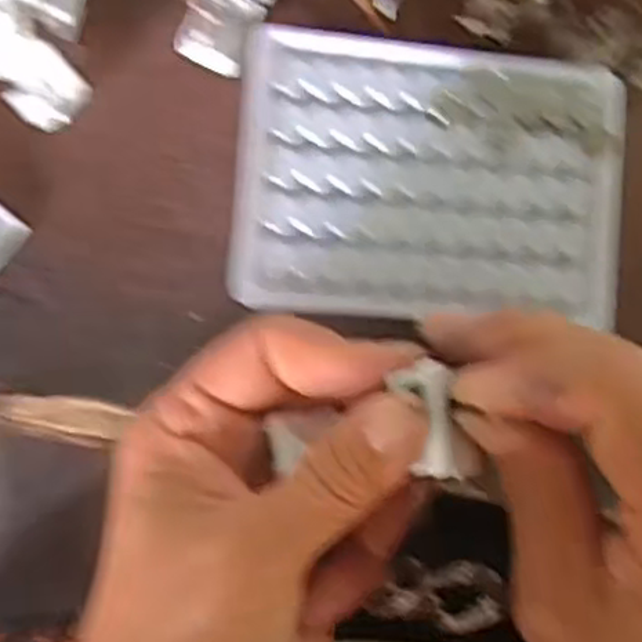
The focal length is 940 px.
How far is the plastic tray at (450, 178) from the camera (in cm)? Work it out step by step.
Endpoints: (236, 175), (623, 175)
Actual span ≈ 13.6 cm
Span in pixels = 623 − 236 = 387 px
Distance from the camera = focal length × actual span ÷ span in pixels = 940 × 13.6 ÷ 387 = 33.0 cm
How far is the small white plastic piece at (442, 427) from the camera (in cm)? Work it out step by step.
Endpoints: (419, 358), (455, 482)
Actual span ≈ 3.1 cm
Span in pixels = √((455 − 419)² + (482 − 358)²) = 129 px
Distance from the camera = focal length × actual span ÷ span in pixels = 940 × 3.1 ÷ 129 = 22.6 cm
